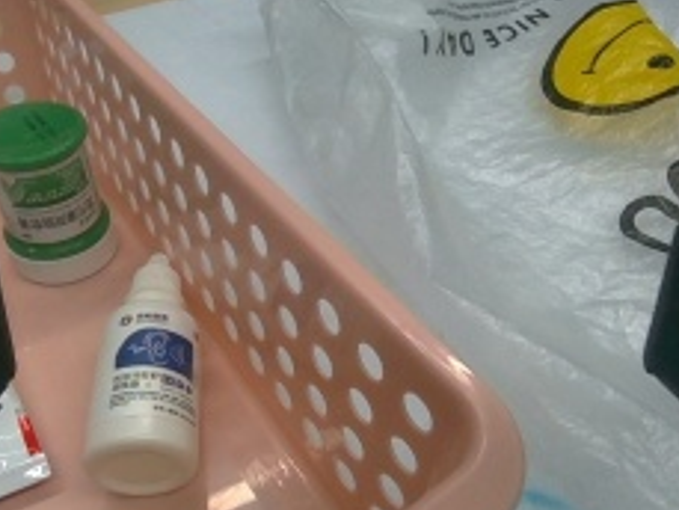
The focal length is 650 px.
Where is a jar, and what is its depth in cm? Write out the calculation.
Position in the image: (42, 191)
Opposite edges: (16, 104), (75, 281)
Size in the image = √((75 − 16)² + (281 − 104)²) = 187 px
Real size ≈ 6.5 cm
Distance from the camera = focal length × real size / size in the image = 650 × 6.5 / 187 = 22.6 cm
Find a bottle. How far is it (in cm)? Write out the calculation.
Position in the image: (146, 389)
Opposite edges: (95, 372), (196, 375)
Size in the image = √((196 − 95)² + (375 − 372)²) = 101 px
Real size ≈ 2.8 cm
Distance from the camera = focal length × real size / size in the image = 650 × 2.8 / 101 = 18.0 cm
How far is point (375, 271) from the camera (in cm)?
25.0
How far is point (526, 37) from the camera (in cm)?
38.4
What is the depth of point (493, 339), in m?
0.229
